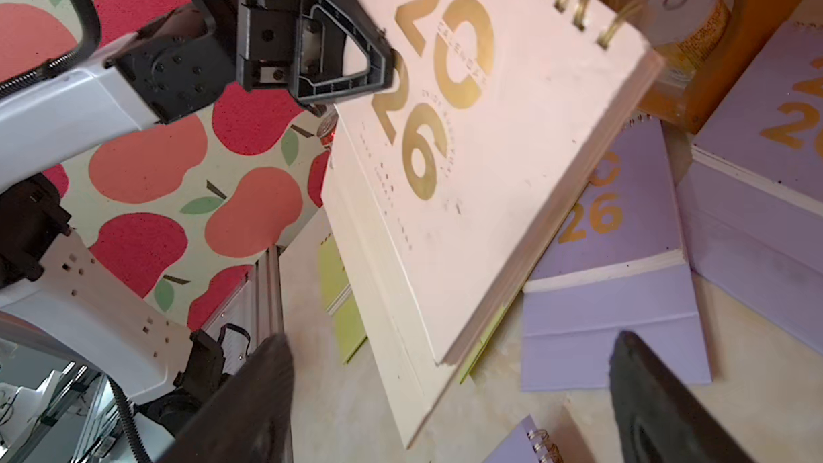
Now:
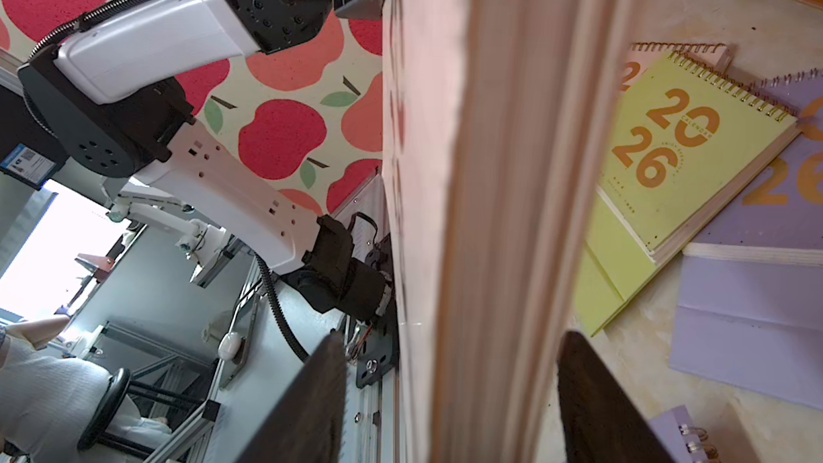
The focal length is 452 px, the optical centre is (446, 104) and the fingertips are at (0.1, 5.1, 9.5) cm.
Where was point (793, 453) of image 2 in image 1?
[606, 429]
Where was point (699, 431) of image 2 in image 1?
[541, 432]
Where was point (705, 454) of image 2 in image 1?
[547, 449]
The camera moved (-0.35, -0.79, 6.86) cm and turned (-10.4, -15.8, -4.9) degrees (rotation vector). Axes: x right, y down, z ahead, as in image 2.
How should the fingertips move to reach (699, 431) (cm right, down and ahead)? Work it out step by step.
In image 1: (541, 432)
Lens distortion: small
Corrected for the turn = (541, 432) rotated by (10.4, 15.8, 4.9) degrees = (638, 353)
Disparity in y = 353 - 431 = -78 px
Pixels from centre = 353 - 104 = 249 px
Depth = (focal length × move down - pixels from centre × move ahead) / disparity = (452 × (-0.79) - 249 × 6.86) / (-78) = (-357.08 - 1708.14) / (-78) = -2065.22 / (-78) = 26.5 cm
Right of the camera ≈ 14.8 cm
Down from the camera ≈ 17.9 cm
Offset = (right, down, depth) - fingertips = (14.8, 17.9, 26.5) - (0.1, 5.1, 9.5) = (14.7, 12.8, 17.0) cm
Between the fingers? no
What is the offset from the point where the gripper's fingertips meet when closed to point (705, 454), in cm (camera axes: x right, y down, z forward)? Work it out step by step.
In image 1: (547, 449)
Lens distortion: small
Corrected for the turn = (547, 449) rotated by (10.4, 15.8, 4.9) degrees = (642, 369)
Disparity in y = 369 - 454 = -85 px
Pixels from centre = 369 - 104 = 265 px
Depth = (focal length × move down - pixels from centre × move ahead) / disparity = (452 × (-0.79) - 265 × 6.86) / (-85) = (-357.08 - 1817.9) / (-85) = -2174.98 / (-85) = 25.6 cm
Right of the camera ≈ 14.7 cm
Down from the camera ≈ 18.6 cm
Offset = (right, down, depth) - fingertips = (14.7, 18.6, 25.6) - (0.1, 5.1, 9.5) = (14.6, 13.5, 16.1) cm
Between the fingers? no
